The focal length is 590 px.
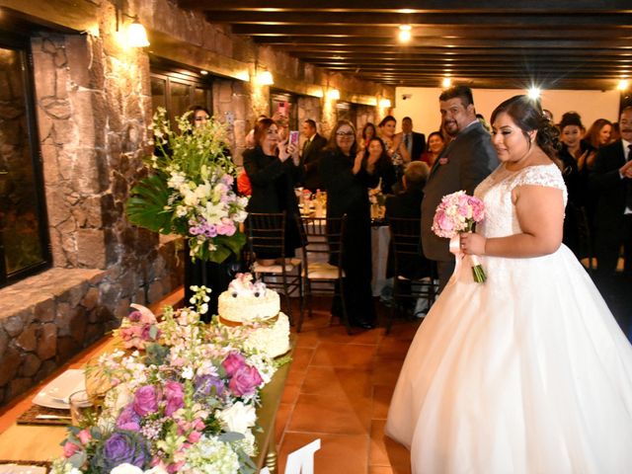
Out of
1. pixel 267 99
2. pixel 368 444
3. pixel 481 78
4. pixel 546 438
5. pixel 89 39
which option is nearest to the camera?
pixel 546 438

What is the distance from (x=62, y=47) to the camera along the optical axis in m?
4.02

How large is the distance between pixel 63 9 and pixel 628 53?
8.04m

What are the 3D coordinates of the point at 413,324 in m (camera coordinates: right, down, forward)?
(0.82, 0.73, 5.00)

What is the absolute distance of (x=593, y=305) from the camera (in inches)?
101

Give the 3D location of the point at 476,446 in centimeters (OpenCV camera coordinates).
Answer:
(65, 85, 240)

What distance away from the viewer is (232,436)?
1.35m

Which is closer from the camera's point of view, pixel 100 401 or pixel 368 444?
pixel 100 401

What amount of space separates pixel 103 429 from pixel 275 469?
107 cm

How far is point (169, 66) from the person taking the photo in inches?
230

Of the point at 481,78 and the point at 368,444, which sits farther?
the point at 481,78

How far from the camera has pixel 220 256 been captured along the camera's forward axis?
281 centimetres

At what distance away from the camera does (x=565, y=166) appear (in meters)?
4.95

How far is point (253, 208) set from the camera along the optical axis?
483 cm

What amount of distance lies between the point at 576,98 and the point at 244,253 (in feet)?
48.2

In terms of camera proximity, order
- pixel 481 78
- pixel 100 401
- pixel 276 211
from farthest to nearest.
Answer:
pixel 481 78
pixel 276 211
pixel 100 401

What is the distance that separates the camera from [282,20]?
6.14 metres

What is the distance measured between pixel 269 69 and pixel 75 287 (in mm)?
5045

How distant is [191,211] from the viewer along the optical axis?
260 centimetres

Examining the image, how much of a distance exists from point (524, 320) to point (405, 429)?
0.92 metres

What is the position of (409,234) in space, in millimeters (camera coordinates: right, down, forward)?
(718, -19, 4574)

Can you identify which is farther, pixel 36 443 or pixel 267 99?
pixel 267 99

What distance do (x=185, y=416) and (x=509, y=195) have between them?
5.60ft
